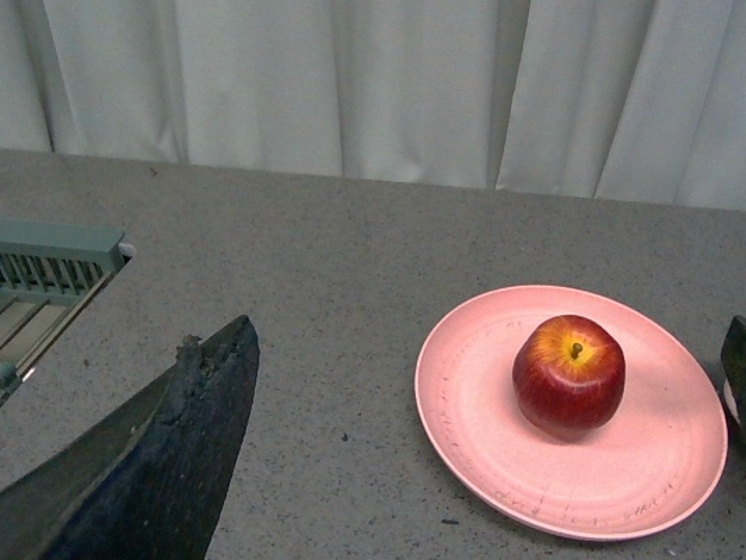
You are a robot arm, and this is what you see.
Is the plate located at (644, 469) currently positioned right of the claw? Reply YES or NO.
YES.
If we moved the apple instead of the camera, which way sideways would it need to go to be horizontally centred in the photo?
Left.
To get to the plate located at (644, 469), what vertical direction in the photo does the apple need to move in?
Down.
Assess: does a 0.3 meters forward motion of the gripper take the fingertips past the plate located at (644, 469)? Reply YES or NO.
YES.
